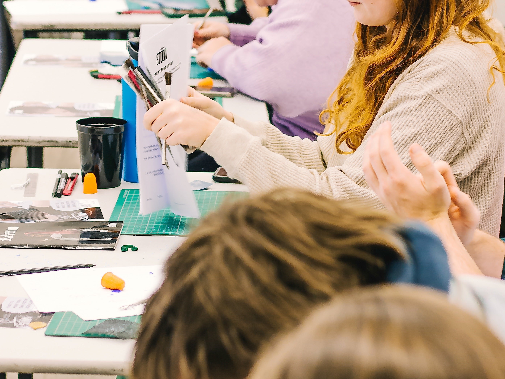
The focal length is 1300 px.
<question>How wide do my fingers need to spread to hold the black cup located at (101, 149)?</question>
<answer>About 0.07 m</answer>
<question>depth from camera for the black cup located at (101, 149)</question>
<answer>About 2.11 m</answer>
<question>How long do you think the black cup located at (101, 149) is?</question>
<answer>About 0.11 m</answer>
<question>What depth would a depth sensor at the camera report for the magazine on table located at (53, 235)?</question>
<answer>About 1.94 m</answer>
